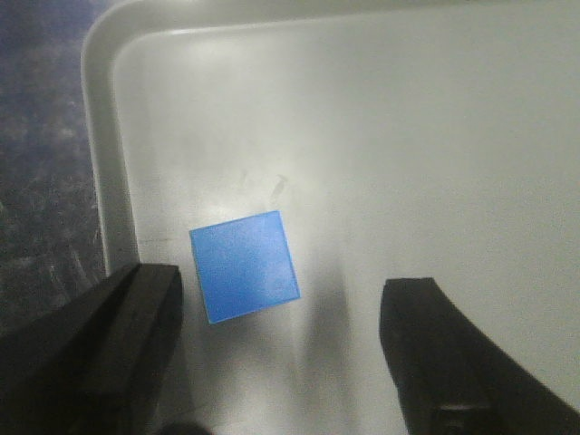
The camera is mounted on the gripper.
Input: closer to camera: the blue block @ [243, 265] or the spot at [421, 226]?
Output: the blue block @ [243, 265]
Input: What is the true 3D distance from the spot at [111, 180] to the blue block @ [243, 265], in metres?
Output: 0.077 m
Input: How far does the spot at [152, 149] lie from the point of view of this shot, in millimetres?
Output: 204 mm
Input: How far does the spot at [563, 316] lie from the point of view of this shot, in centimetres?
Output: 21.8 cm
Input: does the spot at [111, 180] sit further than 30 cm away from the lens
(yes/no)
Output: no
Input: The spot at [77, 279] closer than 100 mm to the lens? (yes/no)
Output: no
